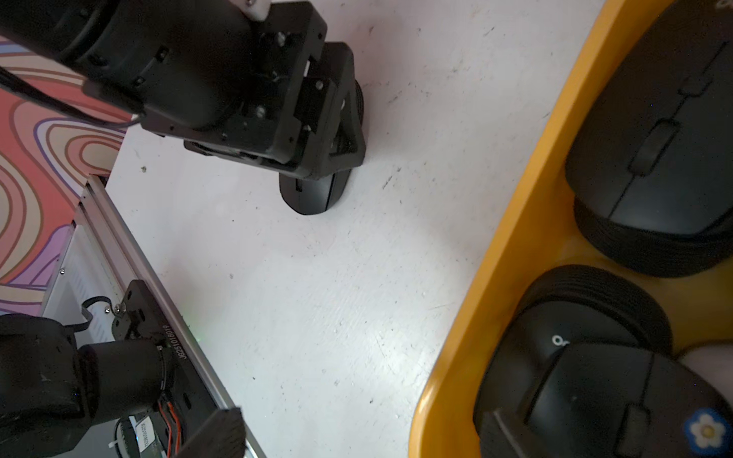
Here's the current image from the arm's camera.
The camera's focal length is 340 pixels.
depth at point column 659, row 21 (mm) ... 123
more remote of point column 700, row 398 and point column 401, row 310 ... point column 401, row 310
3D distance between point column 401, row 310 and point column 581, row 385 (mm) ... 112
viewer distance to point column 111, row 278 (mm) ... 413
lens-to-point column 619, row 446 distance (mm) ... 107
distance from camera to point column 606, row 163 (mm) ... 119
